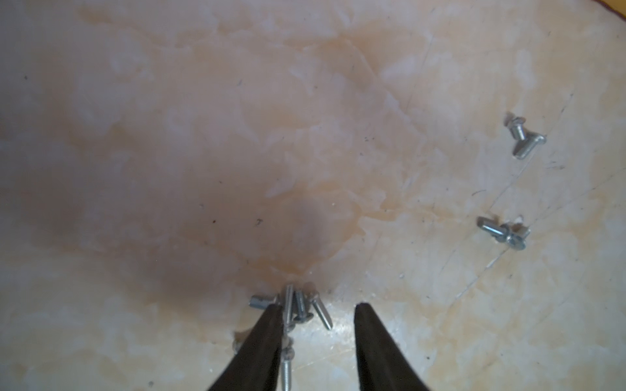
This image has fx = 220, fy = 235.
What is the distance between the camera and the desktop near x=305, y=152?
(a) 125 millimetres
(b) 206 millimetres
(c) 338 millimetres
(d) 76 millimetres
a
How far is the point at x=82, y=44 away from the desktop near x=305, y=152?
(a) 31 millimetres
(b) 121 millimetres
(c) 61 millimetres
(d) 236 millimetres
b
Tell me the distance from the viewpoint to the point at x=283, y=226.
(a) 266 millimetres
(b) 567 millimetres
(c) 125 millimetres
c
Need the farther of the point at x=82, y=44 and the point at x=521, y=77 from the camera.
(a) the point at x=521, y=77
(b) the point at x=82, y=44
a
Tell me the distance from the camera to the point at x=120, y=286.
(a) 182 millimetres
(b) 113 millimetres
b
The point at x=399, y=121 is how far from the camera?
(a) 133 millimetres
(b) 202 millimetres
a
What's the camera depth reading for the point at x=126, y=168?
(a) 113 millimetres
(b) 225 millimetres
a
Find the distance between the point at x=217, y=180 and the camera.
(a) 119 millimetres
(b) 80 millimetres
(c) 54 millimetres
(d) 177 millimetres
a
